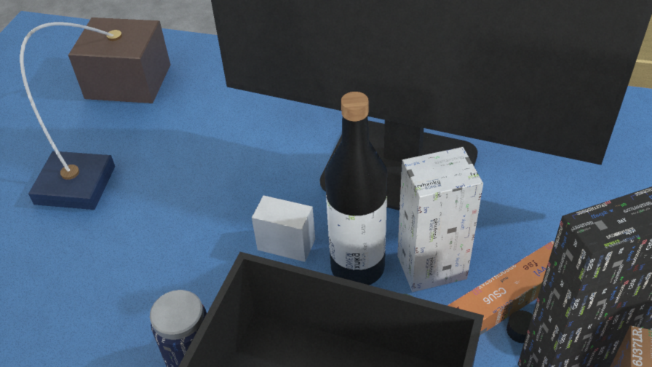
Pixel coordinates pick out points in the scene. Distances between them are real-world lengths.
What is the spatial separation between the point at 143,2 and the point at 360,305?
2083 millimetres

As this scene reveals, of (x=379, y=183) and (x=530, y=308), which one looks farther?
(x=530, y=308)

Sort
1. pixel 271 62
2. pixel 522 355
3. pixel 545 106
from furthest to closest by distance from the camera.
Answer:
pixel 271 62 > pixel 545 106 > pixel 522 355

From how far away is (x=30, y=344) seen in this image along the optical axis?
0.952 metres

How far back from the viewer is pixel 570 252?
2.293 ft

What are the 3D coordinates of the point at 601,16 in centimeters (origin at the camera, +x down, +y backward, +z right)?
(-19.3, -83.7, 31.8)

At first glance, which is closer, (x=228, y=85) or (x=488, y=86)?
(x=488, y=86)

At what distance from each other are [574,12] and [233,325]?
1.816 feet

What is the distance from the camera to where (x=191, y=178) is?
1146mm

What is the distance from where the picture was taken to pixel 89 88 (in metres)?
1.268

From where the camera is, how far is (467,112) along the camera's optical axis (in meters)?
1.007

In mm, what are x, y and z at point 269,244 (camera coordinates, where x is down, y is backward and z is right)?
(86, -1021, -79)

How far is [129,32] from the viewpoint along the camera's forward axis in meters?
1.253

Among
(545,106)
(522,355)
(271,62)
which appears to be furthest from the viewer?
(271,62)

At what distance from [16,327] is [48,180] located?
0.244 meters

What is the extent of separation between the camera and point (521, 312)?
929 millimetres

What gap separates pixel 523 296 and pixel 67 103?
2.772ft

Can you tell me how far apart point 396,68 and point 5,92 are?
749mm

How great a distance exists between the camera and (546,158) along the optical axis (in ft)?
3.750

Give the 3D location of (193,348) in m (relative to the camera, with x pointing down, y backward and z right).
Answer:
(0.182, -0.801, -0.147)

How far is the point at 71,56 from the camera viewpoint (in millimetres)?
1220

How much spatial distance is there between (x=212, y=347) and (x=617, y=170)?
26.64 inches
